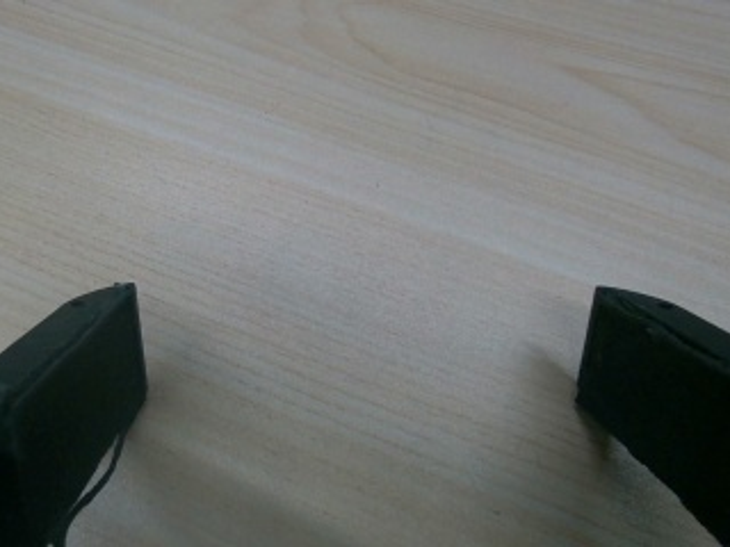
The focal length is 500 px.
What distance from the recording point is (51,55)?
0.453 feet

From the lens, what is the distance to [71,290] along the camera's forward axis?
0.10 meters

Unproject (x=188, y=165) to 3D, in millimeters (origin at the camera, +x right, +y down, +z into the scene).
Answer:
(-45, -28, 123)

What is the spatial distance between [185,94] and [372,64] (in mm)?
55

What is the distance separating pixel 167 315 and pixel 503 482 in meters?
0.07

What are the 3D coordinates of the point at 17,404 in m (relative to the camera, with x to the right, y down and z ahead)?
(-0.037, 0.014, 0.050)

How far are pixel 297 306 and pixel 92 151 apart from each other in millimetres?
70

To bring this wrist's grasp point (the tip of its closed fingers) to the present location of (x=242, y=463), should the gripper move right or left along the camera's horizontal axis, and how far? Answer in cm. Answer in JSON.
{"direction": "left", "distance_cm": 2.1}

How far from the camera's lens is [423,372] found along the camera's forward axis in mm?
104

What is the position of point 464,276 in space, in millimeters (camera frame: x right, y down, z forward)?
(22, 1, 115)

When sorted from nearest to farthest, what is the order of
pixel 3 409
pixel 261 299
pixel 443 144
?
1. pixel 3 409
2. pixel 261 299
3. pixel 443 144

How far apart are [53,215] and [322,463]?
0.09m

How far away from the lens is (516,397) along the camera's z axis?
0.338ft

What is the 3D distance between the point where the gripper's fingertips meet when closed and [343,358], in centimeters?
1.5

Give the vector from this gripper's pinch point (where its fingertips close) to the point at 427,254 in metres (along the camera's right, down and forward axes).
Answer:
(0.016, -0.011, 0.004)

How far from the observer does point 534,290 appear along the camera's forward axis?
11.5cm

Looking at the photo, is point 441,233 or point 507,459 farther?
point 441,233

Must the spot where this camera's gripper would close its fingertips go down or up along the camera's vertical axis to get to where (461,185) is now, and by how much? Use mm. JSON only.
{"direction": "up", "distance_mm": 29}

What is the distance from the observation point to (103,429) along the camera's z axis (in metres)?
0.07

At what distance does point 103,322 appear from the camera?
67 millimetres

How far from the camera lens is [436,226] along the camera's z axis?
0.396 ft

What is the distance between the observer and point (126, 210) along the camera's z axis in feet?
0.38

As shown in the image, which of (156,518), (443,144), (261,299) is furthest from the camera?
(443,144)

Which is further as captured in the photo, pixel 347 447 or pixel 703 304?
pixel 703 304

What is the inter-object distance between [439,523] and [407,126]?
9.6 centimetres

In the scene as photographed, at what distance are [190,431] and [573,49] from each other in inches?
5.98

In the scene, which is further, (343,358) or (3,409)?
(343,358)
